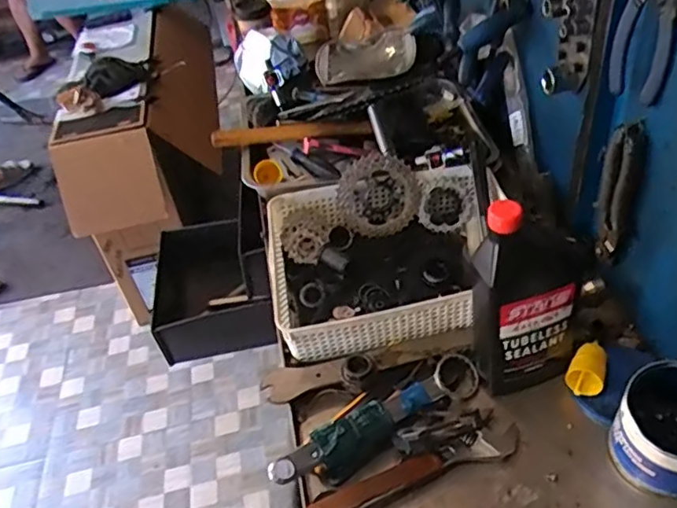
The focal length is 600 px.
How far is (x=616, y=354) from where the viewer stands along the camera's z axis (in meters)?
0.667

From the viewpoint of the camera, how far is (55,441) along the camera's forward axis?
175.9cm

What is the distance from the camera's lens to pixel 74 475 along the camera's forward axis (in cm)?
166.0

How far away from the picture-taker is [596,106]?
0.654m

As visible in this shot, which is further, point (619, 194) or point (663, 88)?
point (619, 194)

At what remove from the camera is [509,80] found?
2.954ft

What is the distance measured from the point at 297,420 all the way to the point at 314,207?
1.016 ft

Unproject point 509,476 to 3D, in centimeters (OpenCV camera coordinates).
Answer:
(17.8, 23.2, 61.5)

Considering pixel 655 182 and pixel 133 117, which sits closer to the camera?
pixel 655 182

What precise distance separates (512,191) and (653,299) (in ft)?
1.005

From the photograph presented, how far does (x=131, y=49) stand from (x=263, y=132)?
128.8cm

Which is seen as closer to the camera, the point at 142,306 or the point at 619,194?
the point at 619,194

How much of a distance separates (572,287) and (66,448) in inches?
63.60

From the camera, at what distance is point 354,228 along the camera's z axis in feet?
2.938

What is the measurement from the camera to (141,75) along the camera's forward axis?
5.861ft

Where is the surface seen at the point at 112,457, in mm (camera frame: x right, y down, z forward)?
(-614, 553, 1677)

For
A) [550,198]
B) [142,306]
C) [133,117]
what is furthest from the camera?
[142,306]

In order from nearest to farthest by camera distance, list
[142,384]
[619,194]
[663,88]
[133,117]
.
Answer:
[663,88], [619,194], [133,117], [142,384]

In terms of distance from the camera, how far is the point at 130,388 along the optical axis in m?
1.837

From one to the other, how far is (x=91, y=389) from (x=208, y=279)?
74.5 centimetres

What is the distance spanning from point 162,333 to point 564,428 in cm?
86.0

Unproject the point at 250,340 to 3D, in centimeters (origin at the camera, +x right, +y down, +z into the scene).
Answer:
(-18.0, 17.7, 124.8)

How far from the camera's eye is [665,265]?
0.632 m
